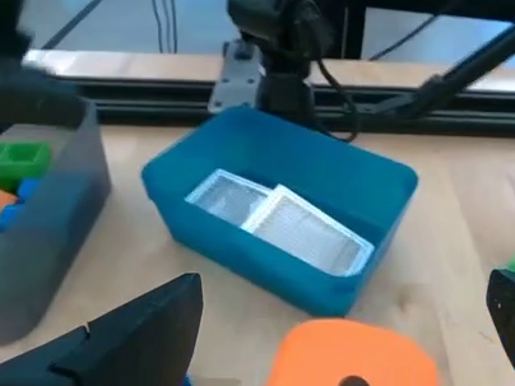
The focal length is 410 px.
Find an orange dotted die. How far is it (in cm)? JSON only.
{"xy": [348, 381], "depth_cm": 18.9}
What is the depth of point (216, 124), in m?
0.366
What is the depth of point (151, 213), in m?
0.372
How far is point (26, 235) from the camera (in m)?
0.265
